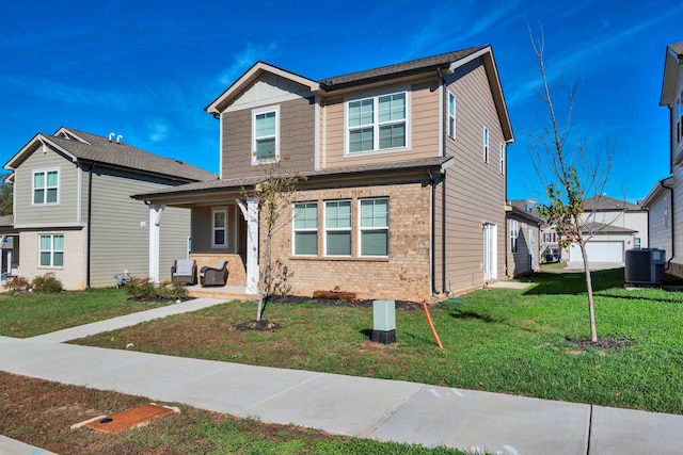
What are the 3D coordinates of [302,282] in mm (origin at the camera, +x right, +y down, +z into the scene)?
(-1091, 1554, 13000)

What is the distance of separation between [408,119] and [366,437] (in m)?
9.81

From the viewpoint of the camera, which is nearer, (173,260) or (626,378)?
(626,378)

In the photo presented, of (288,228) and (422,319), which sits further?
(288,228)

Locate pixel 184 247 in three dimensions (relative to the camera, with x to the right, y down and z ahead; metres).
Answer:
(-7.95, 1.02, 23.45)

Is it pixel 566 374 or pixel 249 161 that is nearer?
pixel 566 374

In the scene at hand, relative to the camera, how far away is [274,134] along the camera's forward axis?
1457cm

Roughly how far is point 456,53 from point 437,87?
256 centimetres

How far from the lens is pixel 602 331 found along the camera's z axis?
758 cm

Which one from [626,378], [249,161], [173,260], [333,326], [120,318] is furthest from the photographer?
[173,260]

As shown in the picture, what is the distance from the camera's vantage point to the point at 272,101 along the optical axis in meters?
14.7

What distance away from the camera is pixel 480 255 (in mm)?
15711

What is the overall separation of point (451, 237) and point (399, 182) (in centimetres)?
235

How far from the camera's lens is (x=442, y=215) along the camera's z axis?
12.0 meters

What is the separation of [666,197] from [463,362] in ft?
55.4

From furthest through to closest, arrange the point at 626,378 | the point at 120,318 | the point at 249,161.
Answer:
1. the point at 249,161
2. the point at 120,318
3. the point at 626,378

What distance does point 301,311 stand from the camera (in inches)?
433

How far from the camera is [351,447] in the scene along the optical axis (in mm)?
3896

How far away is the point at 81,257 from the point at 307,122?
39.1ft

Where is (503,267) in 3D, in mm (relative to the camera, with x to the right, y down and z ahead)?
(6536, 1639, 18766)

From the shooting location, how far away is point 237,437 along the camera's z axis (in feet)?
13.8

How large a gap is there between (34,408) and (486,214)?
14.2 meters

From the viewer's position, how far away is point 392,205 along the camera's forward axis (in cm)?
1171
